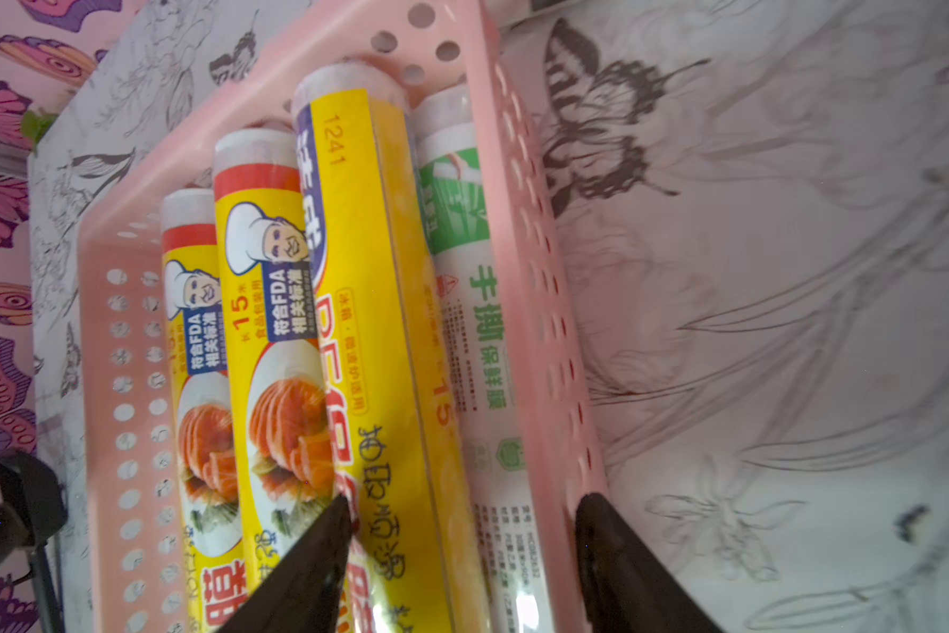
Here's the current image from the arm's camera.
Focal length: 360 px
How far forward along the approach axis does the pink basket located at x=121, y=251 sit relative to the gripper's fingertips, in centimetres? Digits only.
12.8
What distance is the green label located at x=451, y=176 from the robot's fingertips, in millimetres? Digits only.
92
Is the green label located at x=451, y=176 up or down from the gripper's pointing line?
up
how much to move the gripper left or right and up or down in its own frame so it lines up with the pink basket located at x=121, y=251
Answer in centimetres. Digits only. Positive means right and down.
-19.2, -2.8
